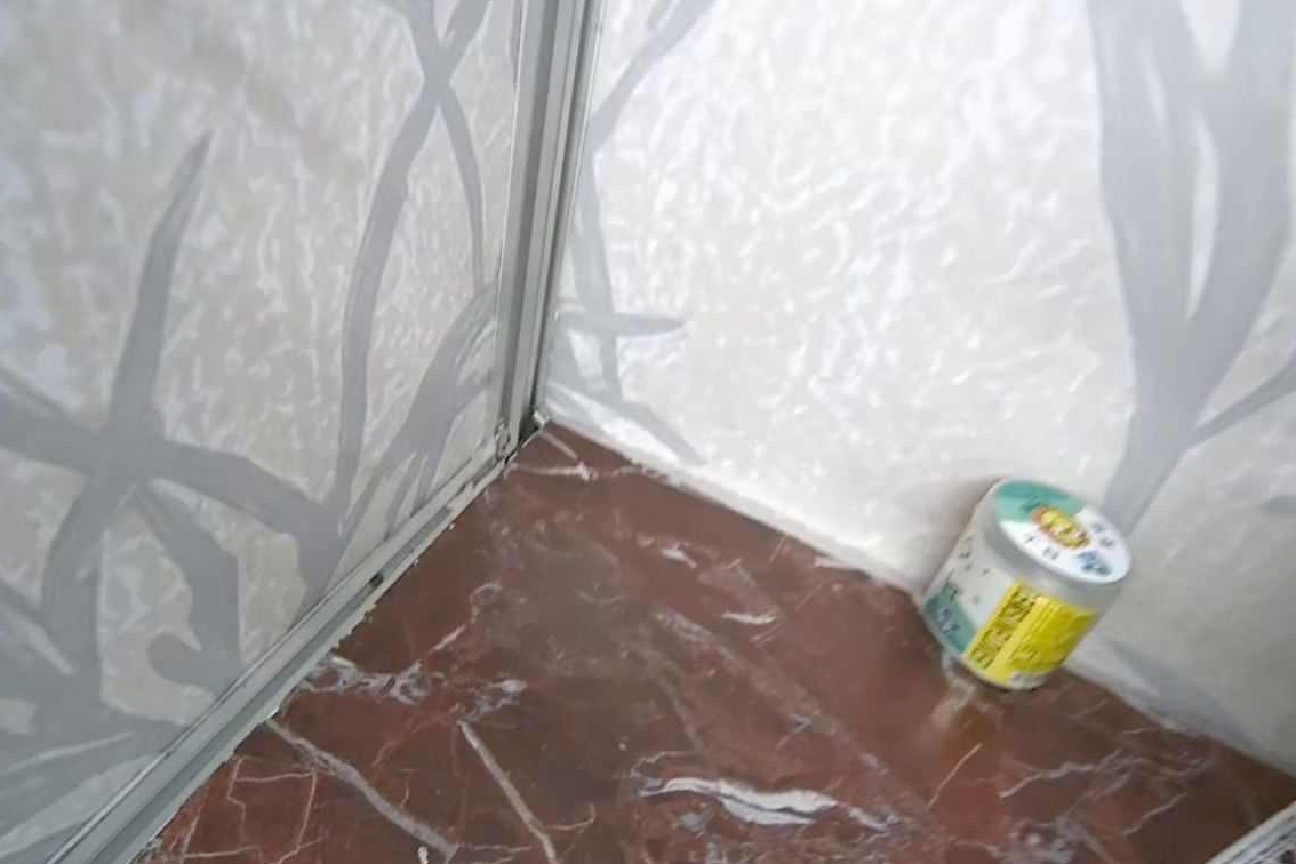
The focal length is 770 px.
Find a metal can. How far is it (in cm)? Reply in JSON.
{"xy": [1034, 574], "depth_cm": 41.5}
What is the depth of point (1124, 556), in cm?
42.5
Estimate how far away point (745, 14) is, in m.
0.407
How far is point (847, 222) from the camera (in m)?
0.440
